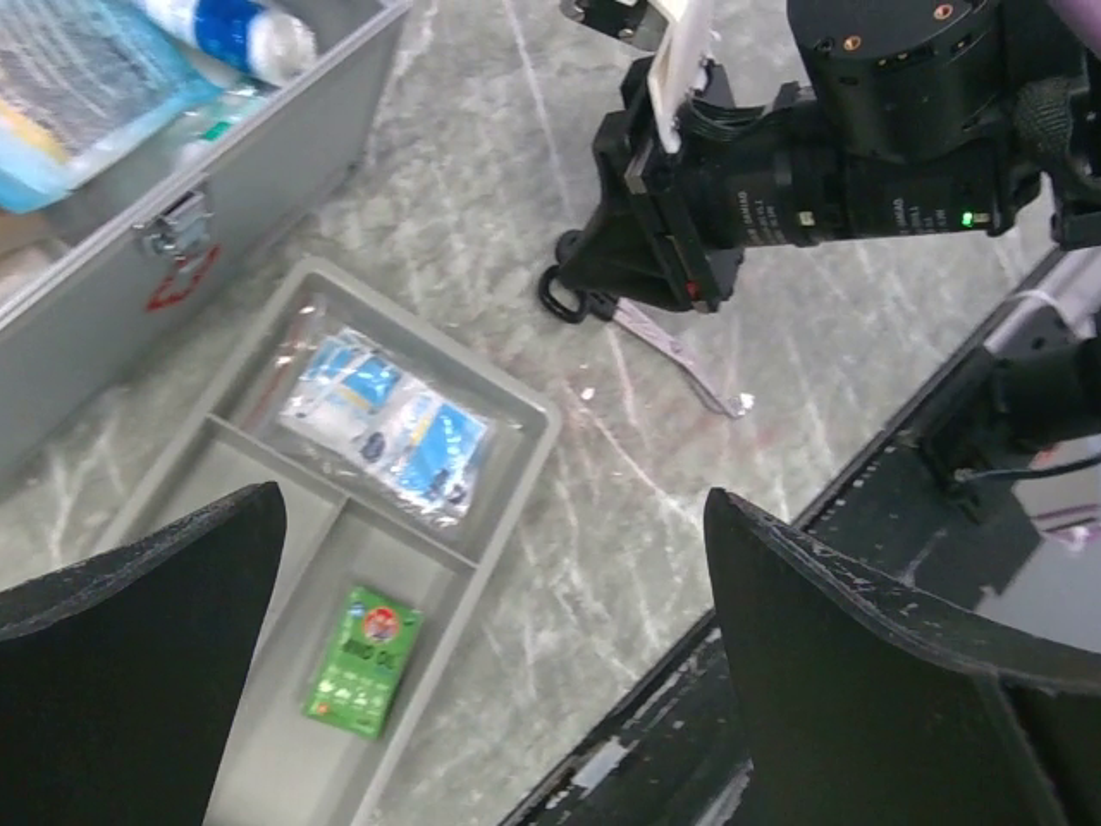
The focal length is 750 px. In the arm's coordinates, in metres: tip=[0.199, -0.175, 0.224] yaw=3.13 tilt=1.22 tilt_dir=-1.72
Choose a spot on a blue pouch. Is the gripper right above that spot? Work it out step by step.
Blue pouch: pixel (23, 86)
Where the gripper would land: (339, 587)
Error right in the picture ≈ -0.145 m
Error up in the picture ≈ 0.174 m
Picture right, in the arm's axes = (cos(yaw), sin(yaw)) = (cos(3.13), sin(3.13)) = (-1.000, 0.012)
Picture up, in the arm's axes = (-sin(yaw), cos(yaw)) = (-0.012, -1.000)
Move = error right × picture right + error up × picture up = -0.145 × (-1.000, 0.012) + 0.174 × (-0.012, -1.000) = (0.143, -0.176) m
New position = tip + move = (0.199, -0.175) + (0.143, -0.176) = (0.342, -0.351) m
Length of the move = √(0.143² + (-0.176)²) = 0.227 m
Lined up (within 0.02 m)? 0.227 ≥ 0.02, so no
